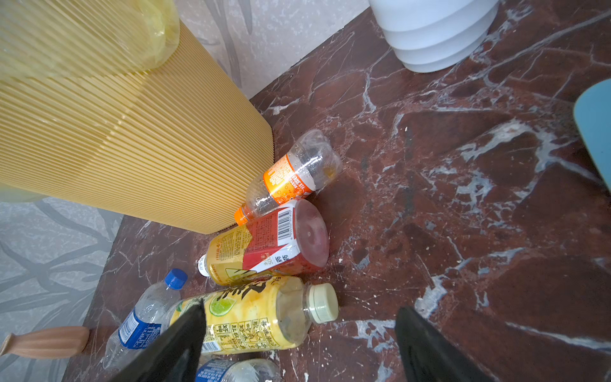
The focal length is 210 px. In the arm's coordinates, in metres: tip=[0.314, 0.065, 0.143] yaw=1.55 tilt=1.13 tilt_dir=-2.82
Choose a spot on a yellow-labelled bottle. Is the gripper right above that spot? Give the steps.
Yellow-labelled bottle: at (262, 316)
Where the gripper would land: (383, 324)
Offset right in the picture: about -0.092 m
Offset up in the picture: about 0.007 m
Picture right, in the arm's axes = (cos(yaw), sin(yaw)) = (cos(1.55), sin(1.55)) = (0.021, 1.000)
Picture up, in the arm's axes = (-sin(yaw), cos(yaw)) = (-1.000, 0.021)
Move = offset right * picture right + offset up * picture up = -0.092 * (0.021, 1.000) + 0.007 * (-1.000, 0.021) = (-0.009, -0.092) m
Target = tip + move = (0.314, 0.065) + (-0.009, -0.092) = (0.305, -0.027) m
Length of the move = sqrt((-0.009)^2 + (-0.092)^2) = 0.092 m
Lined up (within 0.02 m)? 0.092 >= 0.02, so no
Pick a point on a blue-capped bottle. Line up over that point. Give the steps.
Blue-capped bottle: at (138, 330)
Where the gripper would land: (383, 324)
Offset right in the picture: about -0.352 m
Offset up in the picture: about -0.001 m
Picture right, in the arm's axes = (cos(yaw), sin(yaw)) = (cos(1.55), sin(1.55)) = (0.021, 1.000)
Picture up, in the arm's axes = (-sin(yaw), cos(yaw)) = (-1.000, 0.021)
Move = offset right * picture right + offset up * picture up = -0.352 * (0.021, 1.000) + (-0.001) * (-1.000, 0.021) = (-0.006, -0.352) m
Target = tip + move = (0.314, 0.065) + (-0.006, -0.352) = (0.308, -0.287) m
Length of the move = sqrt((-0.006)^2 + (-0.352)^2) = 0.352 m
Lined up before moving (within 0.02 m)? 0.352 >= 0.02, so no
